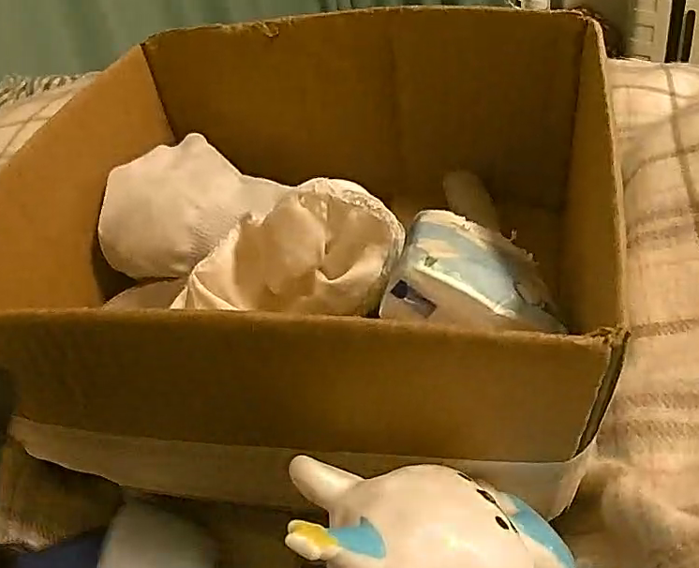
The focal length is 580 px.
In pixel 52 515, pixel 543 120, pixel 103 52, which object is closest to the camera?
pixel 52 515

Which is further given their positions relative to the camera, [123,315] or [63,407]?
[63,407]

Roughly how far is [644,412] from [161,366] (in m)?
0.160

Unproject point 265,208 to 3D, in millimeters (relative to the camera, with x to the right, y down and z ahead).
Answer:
(-35, -32, 237)

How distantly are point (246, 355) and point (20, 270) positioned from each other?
0.150 m

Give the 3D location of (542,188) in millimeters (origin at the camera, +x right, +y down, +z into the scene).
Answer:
(93, -50, 276)

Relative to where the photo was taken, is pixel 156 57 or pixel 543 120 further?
pixel 156 57

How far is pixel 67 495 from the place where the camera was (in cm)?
21.1

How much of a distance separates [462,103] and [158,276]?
0.156m

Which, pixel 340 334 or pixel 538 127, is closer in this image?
pixel 340 334

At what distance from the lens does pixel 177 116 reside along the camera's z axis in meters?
0.298

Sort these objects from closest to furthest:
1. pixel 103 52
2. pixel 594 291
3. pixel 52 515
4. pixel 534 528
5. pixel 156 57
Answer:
1. pixel 534 528
2. pixel 594 291
3. pixel 52 515
4. pixel 156 57
5. pixel 103 52

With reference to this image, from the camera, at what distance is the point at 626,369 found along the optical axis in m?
0.202

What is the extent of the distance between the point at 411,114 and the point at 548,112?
0.209 feet

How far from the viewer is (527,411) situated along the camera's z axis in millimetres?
112

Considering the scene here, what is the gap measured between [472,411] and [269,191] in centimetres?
15.7

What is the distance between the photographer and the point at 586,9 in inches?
72.68

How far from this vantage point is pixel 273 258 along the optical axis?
0.173m

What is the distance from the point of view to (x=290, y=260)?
0.563ft

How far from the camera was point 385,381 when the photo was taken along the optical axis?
11.5 cm

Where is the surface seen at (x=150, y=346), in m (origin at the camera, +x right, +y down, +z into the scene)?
(-0.045, 0.012, 0.125)

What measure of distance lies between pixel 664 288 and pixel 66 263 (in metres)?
0.258

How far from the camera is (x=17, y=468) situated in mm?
211
